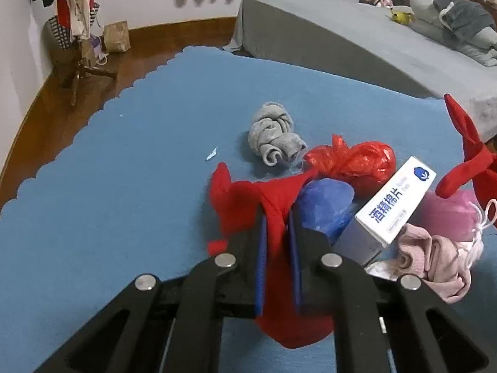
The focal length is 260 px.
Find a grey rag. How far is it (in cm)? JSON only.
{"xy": [275, 133], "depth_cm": 24.3}
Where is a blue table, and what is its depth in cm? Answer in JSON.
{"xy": [109, 209], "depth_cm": 19.4}
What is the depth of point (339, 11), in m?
1.421
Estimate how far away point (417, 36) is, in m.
1.386
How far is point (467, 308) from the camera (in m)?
0.147
